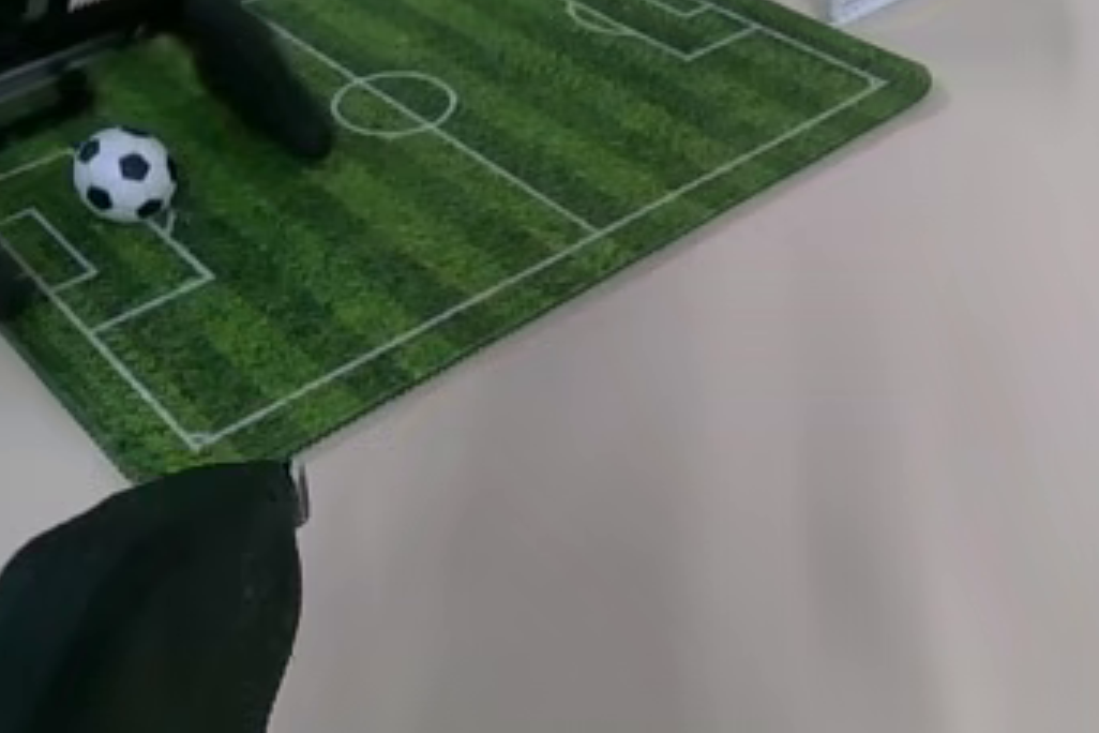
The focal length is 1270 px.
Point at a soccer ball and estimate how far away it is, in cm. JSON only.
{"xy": [120, 165], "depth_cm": 29.6}
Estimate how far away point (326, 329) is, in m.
0.273
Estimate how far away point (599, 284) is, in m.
0.286
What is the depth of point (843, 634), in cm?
21.2
